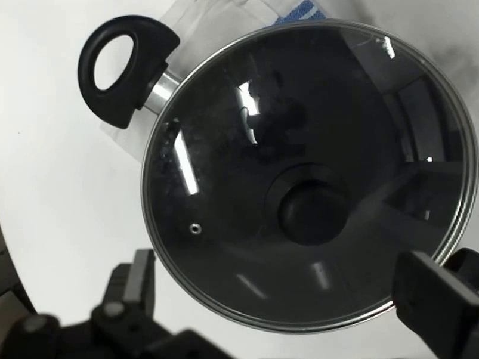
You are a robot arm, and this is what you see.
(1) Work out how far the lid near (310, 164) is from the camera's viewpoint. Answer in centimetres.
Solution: About 30.4 cm from the camera.
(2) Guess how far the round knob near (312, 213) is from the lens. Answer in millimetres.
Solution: It's about 283 mm away.
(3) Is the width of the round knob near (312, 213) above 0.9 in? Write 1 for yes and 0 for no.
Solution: 1
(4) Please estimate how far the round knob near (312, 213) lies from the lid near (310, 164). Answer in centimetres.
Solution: Around 4.0 cm.
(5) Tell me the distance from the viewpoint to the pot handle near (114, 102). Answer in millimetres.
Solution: Looks like 321 mm.
